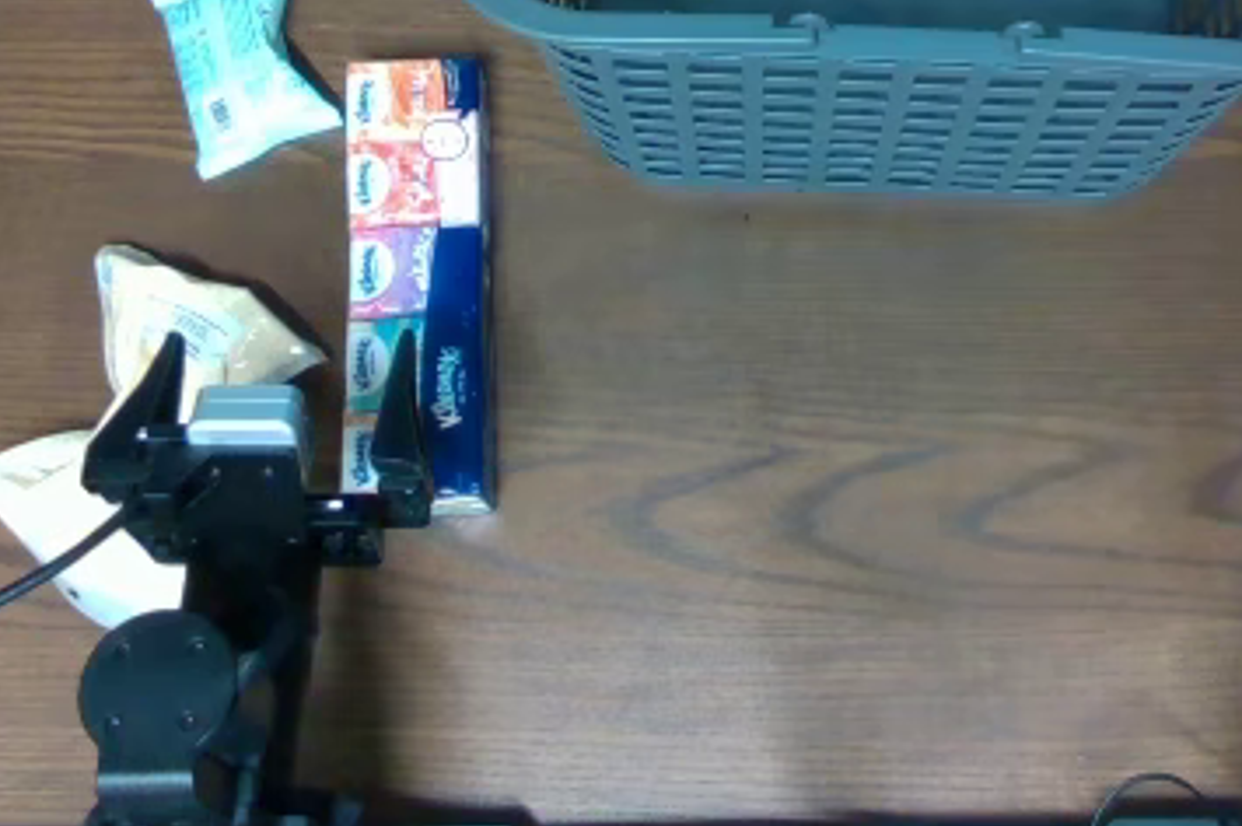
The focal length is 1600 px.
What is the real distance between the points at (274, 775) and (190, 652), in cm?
9.1
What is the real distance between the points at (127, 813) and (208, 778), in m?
0.029
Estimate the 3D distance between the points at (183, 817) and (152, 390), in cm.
19.8
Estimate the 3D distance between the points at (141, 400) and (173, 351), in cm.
3.2
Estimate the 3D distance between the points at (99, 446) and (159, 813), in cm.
17.2
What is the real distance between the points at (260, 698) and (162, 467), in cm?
11.9
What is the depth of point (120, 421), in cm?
69.2
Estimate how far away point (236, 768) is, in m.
0.620
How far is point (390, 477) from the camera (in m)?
0.708
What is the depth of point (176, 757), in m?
0.572
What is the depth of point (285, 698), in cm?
66.4
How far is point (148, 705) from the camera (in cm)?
58.0
